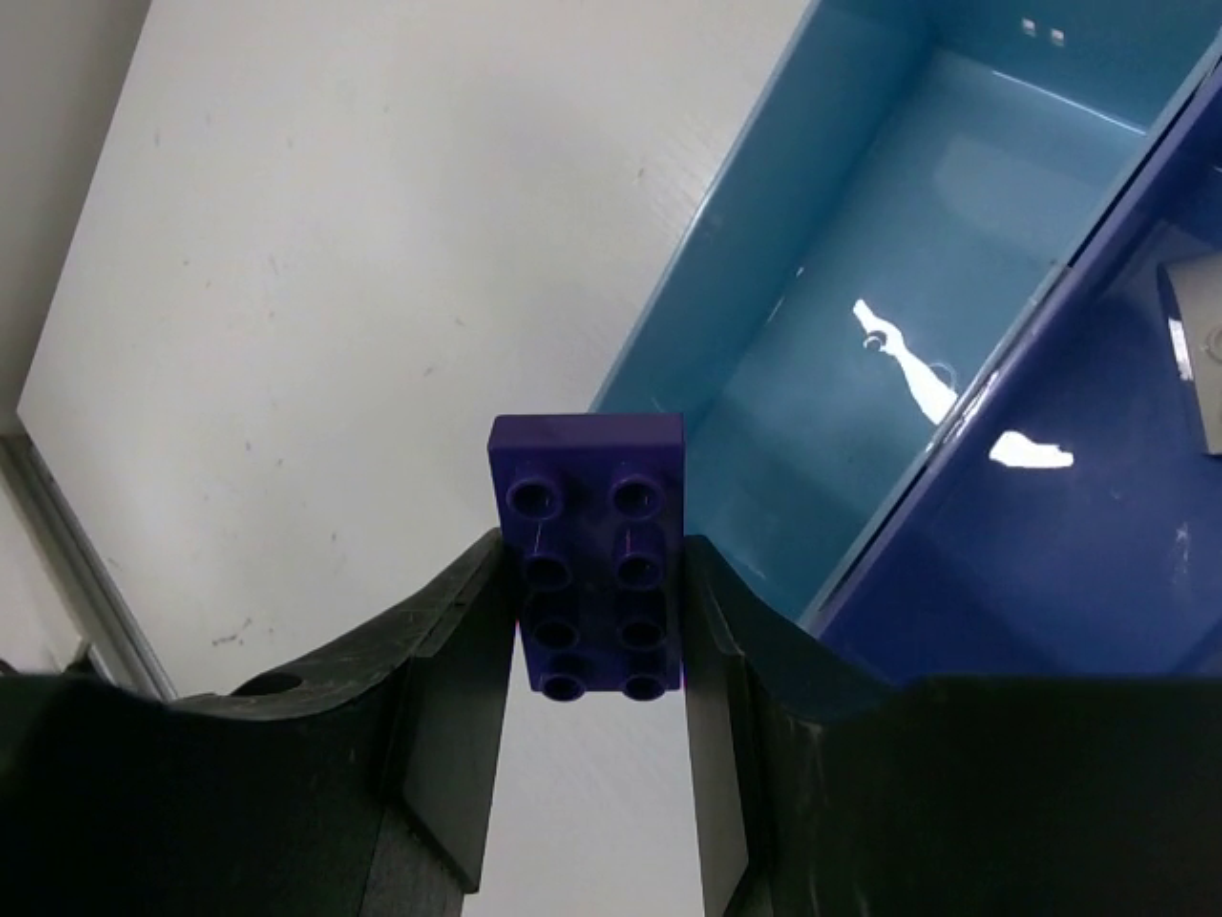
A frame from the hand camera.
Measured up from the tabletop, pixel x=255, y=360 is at 0 millimeters.
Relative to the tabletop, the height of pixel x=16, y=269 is 16 millimeters.
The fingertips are 106 millimeters off the tabletop.
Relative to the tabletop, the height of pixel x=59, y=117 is 16 millimeters.
